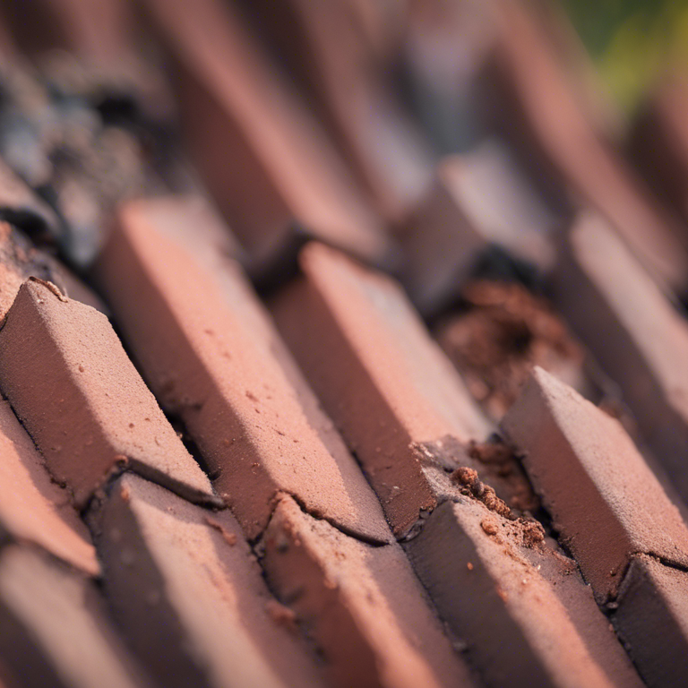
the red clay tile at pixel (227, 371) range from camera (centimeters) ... 45.9
